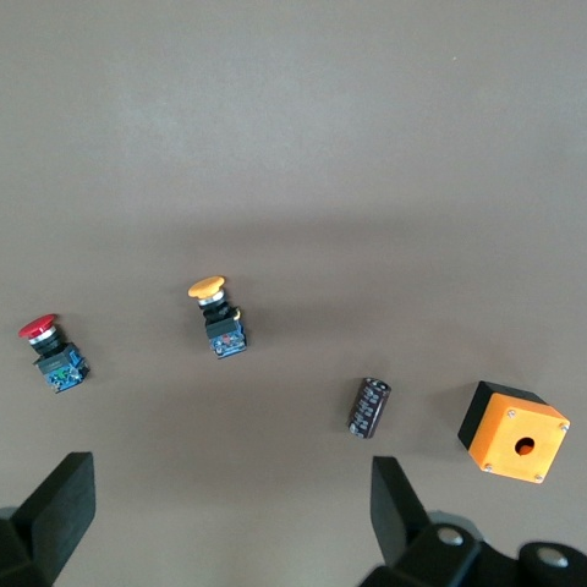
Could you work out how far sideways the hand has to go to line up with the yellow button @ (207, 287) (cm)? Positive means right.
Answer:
-4.7
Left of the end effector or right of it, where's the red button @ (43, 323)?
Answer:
left
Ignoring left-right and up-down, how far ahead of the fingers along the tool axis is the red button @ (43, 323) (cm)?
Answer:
33.0
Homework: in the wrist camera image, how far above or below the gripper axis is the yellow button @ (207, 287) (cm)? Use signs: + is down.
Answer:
-3.1
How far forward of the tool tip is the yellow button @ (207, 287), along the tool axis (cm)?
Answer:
31.8
